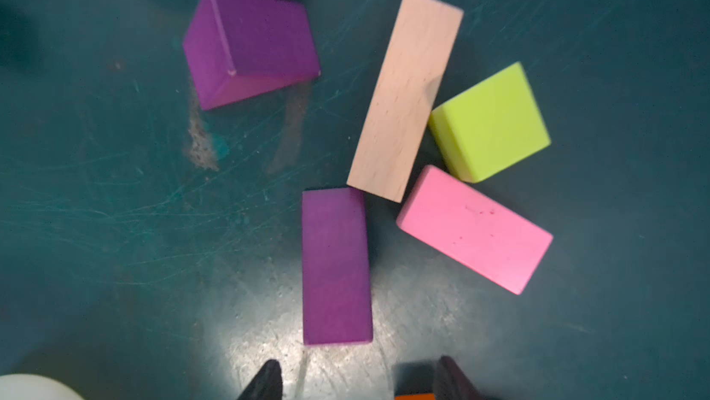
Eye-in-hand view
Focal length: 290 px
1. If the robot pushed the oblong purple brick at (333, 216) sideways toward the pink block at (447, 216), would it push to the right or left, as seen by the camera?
Right
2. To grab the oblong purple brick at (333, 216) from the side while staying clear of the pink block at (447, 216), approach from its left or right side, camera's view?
Left
